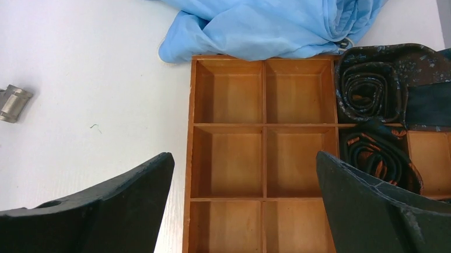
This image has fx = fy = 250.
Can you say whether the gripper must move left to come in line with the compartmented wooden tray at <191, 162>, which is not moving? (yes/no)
yes
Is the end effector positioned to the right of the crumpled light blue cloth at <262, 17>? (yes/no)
no
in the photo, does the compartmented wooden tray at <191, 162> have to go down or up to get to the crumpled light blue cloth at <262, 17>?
up
